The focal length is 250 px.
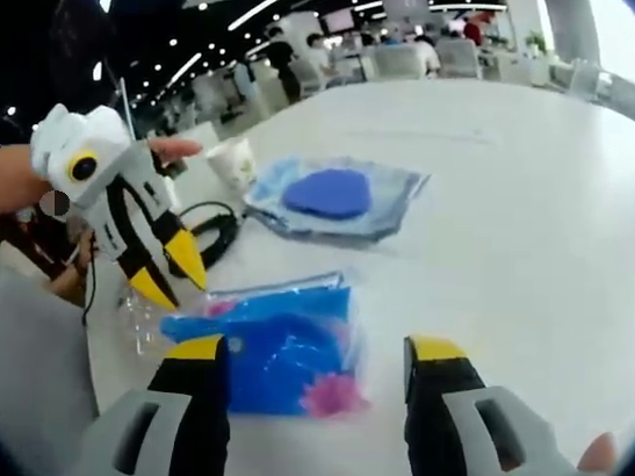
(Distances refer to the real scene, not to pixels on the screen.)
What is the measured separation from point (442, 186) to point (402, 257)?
0.358 ft

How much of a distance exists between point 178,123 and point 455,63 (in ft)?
14.96

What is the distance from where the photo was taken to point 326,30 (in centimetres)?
249.0

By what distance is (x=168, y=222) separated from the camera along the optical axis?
164mm

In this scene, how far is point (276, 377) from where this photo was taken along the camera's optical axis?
129 mm

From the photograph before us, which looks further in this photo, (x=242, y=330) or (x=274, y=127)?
(x=274, y=127)

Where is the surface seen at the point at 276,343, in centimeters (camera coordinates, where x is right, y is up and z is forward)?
(-2.4, -6.4, 13.9)

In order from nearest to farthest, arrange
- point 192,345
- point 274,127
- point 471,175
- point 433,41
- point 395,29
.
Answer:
1. point 192,345
2. point 471,175
3. point 274,127
4. point 433,41
5. point 395,29

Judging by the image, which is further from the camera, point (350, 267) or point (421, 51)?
point (421, 51)

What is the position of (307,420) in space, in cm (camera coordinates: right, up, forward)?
(-0.5, -10.6, 11.4)

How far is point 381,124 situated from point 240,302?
40.7 centimetres

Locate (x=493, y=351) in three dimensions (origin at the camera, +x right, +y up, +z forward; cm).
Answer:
(10.5, -6.8, 10.7)

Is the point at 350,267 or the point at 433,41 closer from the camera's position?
the point at 350,267

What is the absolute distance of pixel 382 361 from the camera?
0.13 meters

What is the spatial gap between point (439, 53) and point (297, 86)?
1966 mm

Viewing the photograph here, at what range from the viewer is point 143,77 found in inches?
123.81

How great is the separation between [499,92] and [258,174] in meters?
0.69

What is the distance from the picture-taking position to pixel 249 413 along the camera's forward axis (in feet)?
0.41

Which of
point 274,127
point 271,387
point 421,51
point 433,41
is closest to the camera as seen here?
point 271,387

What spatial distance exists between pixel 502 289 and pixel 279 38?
3790 mm

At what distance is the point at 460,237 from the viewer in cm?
18.0

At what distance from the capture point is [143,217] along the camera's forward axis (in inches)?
19.15

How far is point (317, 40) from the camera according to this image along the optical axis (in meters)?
2.25
